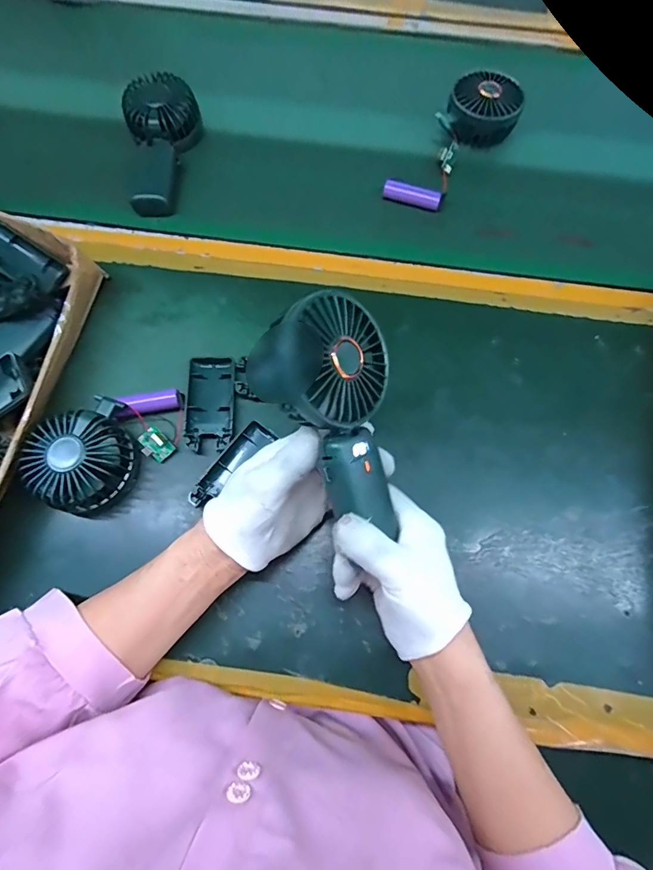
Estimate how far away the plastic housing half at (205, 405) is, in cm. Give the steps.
Endpoints: (203, 358), (199, 453)
True size ≈ 9.1 cm
Size in the image = sqrt((203 - 199)^2 + (453 - 358)^2) = 95 px
Focal length ≈ 440 px
Depth = focal length * true size / size in the image = 440 * 9.1 / 95 = 42.1 cm
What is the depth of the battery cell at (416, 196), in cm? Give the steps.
Endpoints: (383, 188), (442, 203)
True size ≈ 7.1 cm
Size in the image = sqrt((442 - 383)^2 + (203 - 188)^2) = 61 px
Depth = focal length * true size / size in the image = 440 * 7.1 / 61 = 51.2 cm
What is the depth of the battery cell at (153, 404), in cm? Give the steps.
Endpoints: (117, 413), (184, 402)
True size ≈ 6.4 cm
Size in the image = sqrt((184 - 117)^2 + (413 - 402)^2) = 68 px
Depth = focal length * true size / size in the image = 440 * 6.4 / 68 = 41.4 cm
